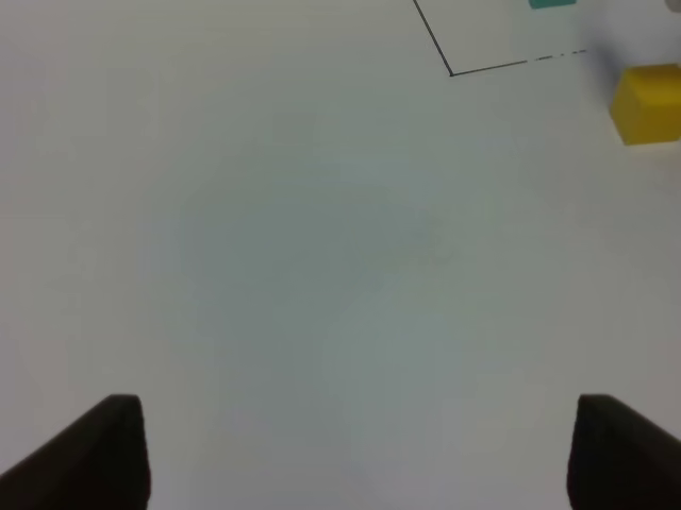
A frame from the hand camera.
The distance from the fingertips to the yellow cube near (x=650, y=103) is 0.427 m.
